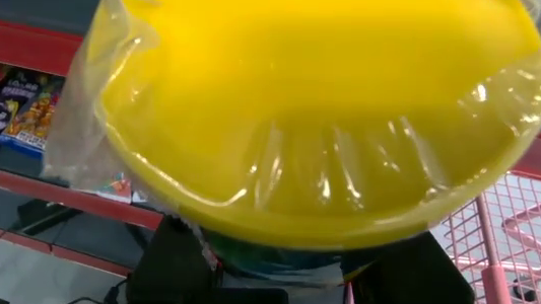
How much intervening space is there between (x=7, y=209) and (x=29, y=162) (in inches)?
19.24

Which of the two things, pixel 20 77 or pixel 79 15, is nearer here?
pixel 79 15

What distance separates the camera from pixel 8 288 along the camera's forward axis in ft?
3.296

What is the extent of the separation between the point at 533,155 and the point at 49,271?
1238mm

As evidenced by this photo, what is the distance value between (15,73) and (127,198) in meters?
0.458

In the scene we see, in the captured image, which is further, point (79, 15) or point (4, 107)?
point (4, 107)

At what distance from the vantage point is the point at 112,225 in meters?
1.004

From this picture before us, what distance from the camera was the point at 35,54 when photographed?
29.2 centimetres

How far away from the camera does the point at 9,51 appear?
0.296m

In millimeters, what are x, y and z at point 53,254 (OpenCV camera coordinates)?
(-657, 312, 983)

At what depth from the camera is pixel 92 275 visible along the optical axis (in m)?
1.030

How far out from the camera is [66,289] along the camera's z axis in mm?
1011

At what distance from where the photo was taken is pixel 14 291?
100.1 centimetres

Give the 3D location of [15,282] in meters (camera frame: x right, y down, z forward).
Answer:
(-0.796, 0.408, 1.012)

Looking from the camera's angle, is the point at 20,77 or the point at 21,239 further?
the point at 21,239

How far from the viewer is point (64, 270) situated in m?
1.032

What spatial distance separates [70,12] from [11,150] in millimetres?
524
